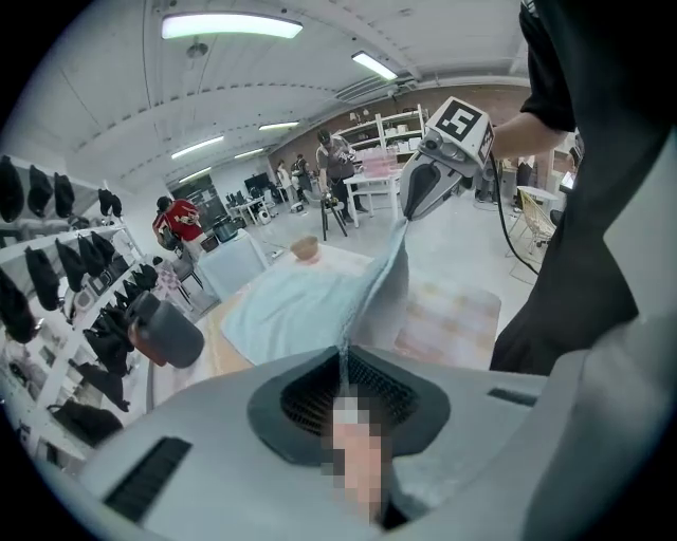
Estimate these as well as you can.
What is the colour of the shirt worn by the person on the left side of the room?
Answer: Mainly red
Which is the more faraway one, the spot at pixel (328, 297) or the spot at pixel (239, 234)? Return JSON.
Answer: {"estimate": "spot at pixel (239, 234)"}
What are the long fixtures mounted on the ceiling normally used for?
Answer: Lighting the room
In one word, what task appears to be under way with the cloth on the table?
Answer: Folding
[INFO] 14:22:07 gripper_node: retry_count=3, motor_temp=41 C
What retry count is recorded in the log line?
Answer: The recorded retry count is 3.
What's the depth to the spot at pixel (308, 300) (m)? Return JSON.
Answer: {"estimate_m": 0.41}
